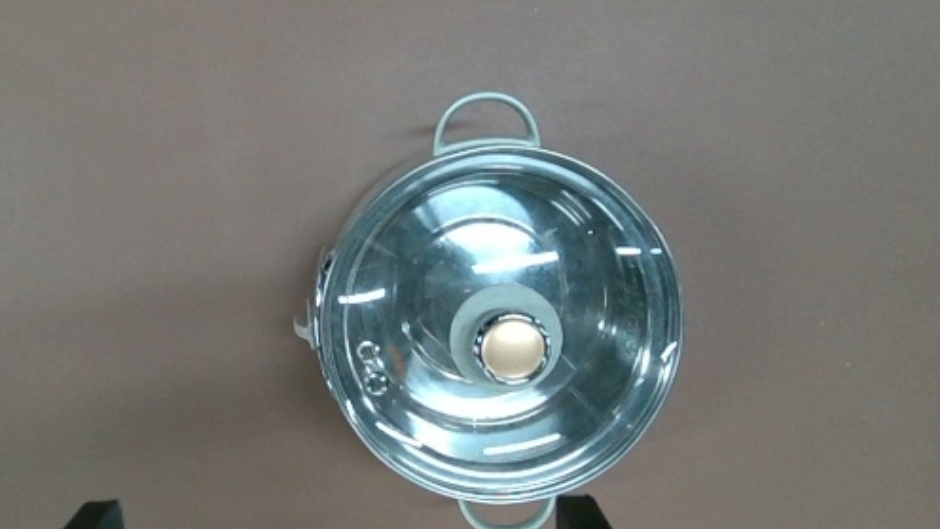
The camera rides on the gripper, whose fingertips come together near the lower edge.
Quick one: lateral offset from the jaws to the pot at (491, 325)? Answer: Right: 7.5 cm
